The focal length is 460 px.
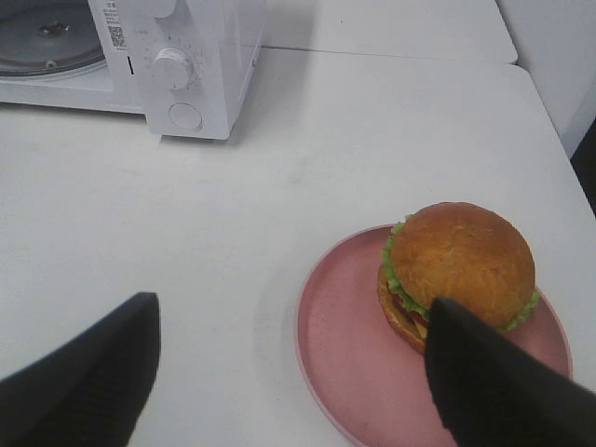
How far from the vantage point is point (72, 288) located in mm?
415

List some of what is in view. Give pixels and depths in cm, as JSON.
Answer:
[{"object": "burger", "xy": [458, 275], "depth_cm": 31.6}]

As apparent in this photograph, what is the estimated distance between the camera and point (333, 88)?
63.4cm

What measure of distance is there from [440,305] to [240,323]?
0.979 ft

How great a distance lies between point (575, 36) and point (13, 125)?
26.90 inches

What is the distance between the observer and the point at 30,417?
6.1 cm

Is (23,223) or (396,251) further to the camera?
(23,223)

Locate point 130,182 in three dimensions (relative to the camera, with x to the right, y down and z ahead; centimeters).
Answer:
(-18.1, -2.5, 50.6)

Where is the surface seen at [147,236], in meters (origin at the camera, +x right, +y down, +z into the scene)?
(-0.147, 0.029, 0.456)

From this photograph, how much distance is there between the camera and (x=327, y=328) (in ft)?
1.258

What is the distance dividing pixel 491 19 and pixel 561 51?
218mm

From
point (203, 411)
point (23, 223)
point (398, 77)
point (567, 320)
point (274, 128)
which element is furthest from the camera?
point (398, 77)

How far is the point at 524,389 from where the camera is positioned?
82 millimetres

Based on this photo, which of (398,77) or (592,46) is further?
(398,77)

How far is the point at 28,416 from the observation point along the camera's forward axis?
0.061 m

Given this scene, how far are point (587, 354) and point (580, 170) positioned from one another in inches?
11.41

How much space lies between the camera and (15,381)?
7.3 cm

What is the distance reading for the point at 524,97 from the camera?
0.625m
